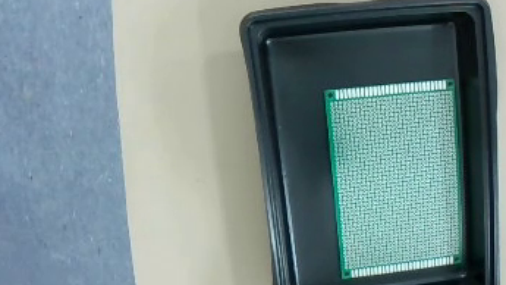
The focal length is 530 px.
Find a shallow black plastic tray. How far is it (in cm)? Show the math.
Position in the image: (305, 50)
Endpoints: (263, 176), (494, 147)
Apparent size = √((494 - 263)² + (176 - 147)²) = 233 px
Actual size ≈ 13.3 cm
Depth = focal length · actual size / apparent size = 530 · 13.3 / 233 = 30.3 cm
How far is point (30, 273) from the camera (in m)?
1.256
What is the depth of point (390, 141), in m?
0.313
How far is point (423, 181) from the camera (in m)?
0.320
